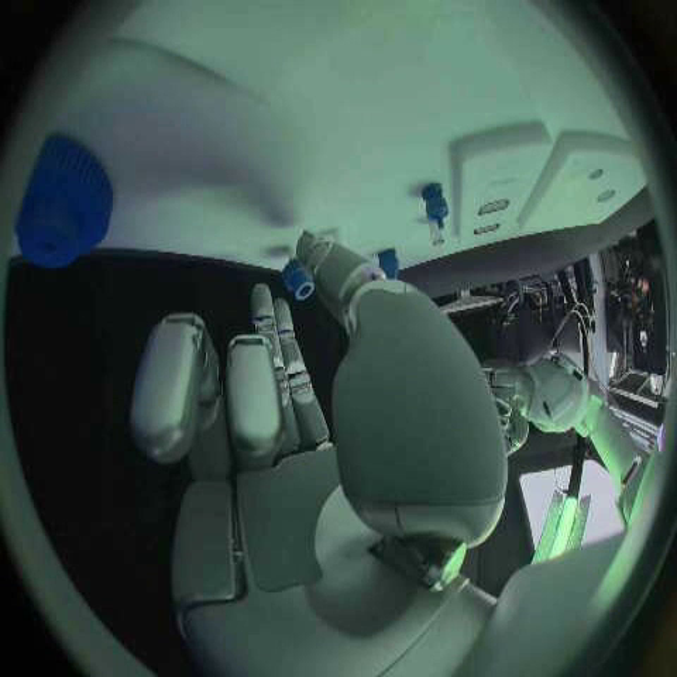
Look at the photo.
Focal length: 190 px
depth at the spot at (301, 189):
8 centimeters.
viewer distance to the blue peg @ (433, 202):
9 centimeters.
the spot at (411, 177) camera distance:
8 centimeters.
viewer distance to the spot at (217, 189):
7 centimeters.
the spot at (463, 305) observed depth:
129 centimeters.
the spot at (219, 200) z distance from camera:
7 centimeters.
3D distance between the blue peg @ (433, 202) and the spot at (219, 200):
12 centimeters.
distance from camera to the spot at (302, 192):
9 centimeters.
